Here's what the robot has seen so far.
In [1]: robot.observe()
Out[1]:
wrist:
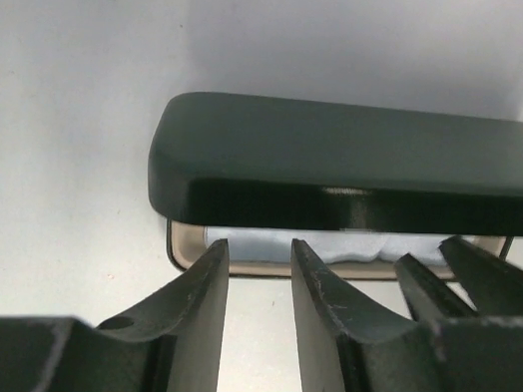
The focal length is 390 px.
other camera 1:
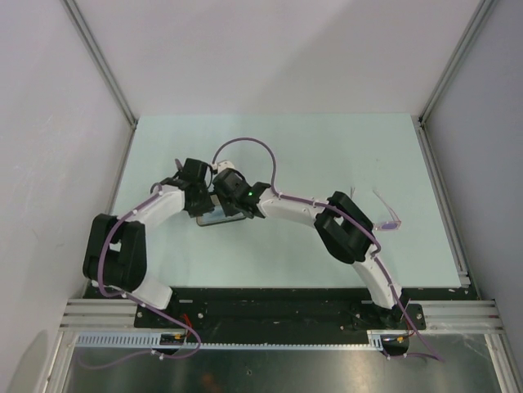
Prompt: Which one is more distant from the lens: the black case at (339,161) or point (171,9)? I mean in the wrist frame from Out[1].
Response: Point (171,9)

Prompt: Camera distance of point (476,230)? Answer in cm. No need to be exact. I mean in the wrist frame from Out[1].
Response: 10 centimeters

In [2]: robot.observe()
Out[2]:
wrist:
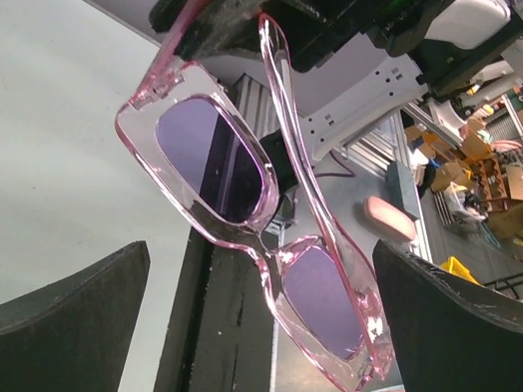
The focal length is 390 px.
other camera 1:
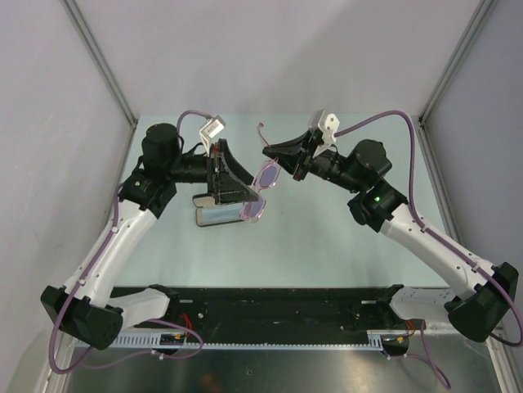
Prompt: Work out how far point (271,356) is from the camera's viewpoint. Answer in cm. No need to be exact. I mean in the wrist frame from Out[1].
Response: 22 centimeters

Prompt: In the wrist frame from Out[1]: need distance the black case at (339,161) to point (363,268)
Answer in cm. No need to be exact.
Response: 11 centimeters

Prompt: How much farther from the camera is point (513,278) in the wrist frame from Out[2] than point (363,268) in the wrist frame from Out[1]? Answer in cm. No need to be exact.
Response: 294 centimeters

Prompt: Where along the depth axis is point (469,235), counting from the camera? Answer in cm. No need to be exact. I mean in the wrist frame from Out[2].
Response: 321 centimeters

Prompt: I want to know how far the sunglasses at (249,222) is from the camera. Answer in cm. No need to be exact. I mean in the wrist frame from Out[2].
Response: 15 centimeters

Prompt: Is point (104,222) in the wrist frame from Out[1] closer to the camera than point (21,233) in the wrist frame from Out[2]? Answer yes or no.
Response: Yes

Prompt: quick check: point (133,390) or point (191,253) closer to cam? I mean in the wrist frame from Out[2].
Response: Point (133,390)

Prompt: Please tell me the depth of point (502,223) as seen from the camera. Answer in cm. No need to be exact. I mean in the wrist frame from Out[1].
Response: 10 centimeters

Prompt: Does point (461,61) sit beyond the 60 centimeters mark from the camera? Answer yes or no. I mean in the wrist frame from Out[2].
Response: No

